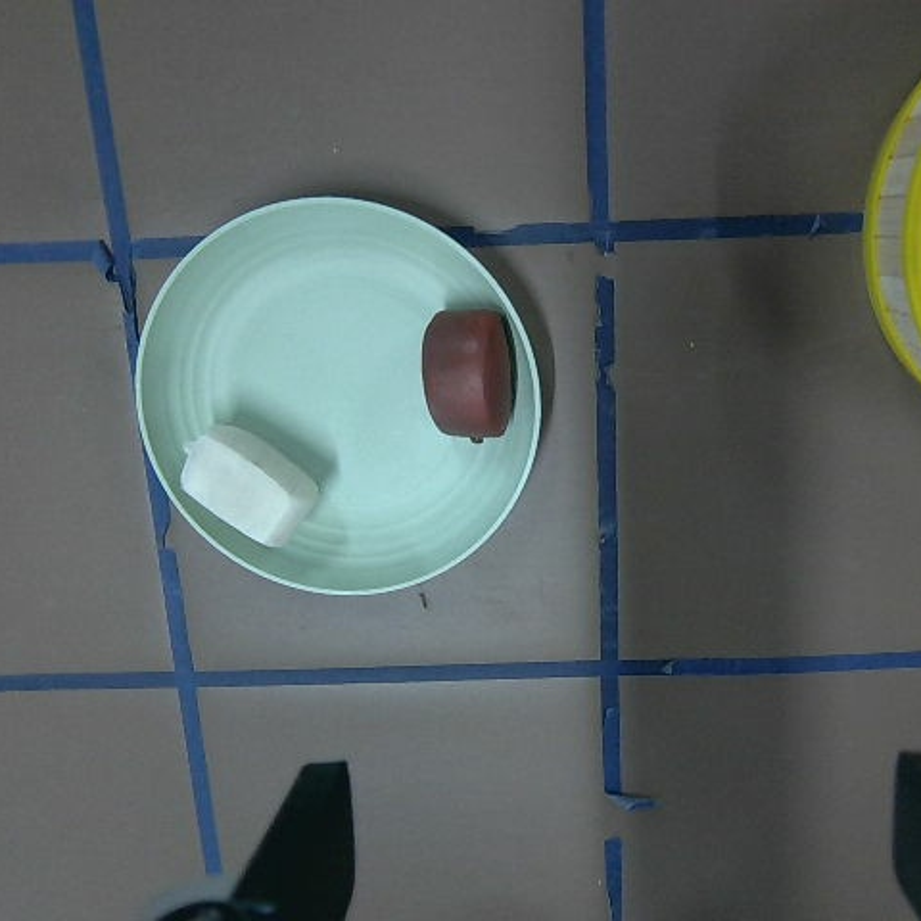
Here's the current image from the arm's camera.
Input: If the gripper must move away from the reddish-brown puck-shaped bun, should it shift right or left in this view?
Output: Right
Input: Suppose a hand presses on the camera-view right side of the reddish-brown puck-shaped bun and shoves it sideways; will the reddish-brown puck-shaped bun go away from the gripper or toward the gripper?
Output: Away from the gripper
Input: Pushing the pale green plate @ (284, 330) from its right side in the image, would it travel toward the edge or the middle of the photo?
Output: The edge
